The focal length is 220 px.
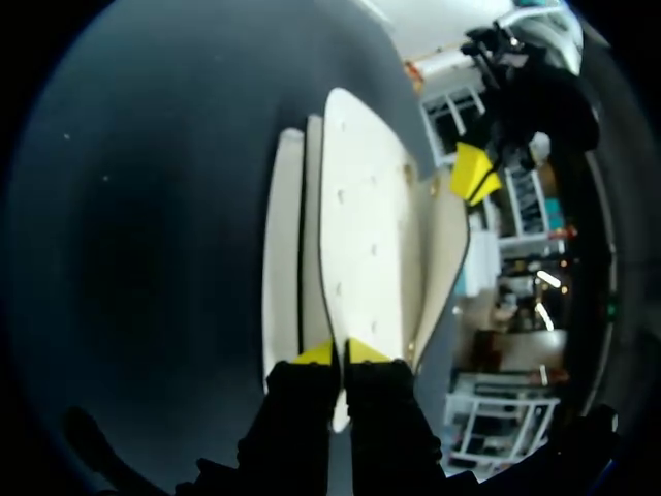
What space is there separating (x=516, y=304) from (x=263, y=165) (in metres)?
4.09

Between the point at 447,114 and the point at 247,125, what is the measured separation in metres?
3.95

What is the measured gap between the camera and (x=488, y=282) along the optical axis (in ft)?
4.33

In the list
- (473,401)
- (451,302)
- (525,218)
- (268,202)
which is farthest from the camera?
(473,401)

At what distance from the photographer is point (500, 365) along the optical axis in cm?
281.5

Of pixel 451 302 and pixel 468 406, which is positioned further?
pixel 468 406

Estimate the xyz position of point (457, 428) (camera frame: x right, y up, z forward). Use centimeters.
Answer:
(186.9, -274.9, 236.6)

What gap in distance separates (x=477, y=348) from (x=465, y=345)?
32.2 centimetres

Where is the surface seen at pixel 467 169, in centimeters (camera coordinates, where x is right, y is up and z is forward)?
(9.4, 6.5, 13.5)

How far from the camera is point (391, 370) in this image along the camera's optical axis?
76 millimetres

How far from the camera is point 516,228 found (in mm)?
1871

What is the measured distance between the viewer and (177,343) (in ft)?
0.29

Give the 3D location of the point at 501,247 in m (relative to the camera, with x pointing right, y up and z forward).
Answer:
(1.908, 0.118, 2.113)

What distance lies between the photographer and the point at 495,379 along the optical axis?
1.98 meters

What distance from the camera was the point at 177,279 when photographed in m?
0.09

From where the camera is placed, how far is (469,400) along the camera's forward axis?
212.0 centimetres

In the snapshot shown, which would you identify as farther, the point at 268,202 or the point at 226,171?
the point at 268,202

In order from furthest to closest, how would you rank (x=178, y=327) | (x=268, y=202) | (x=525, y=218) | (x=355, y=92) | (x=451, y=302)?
(x=525, y=218), (x=451, y=302), (x=355, y=92), (x=268, y=202), (x=178, y=327)

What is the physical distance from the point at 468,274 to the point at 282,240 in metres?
1.61

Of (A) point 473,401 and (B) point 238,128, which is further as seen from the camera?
(A) point 473,401

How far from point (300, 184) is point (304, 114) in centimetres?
8.0

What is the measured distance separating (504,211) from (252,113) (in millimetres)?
2985

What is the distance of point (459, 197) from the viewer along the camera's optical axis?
0.15 meters
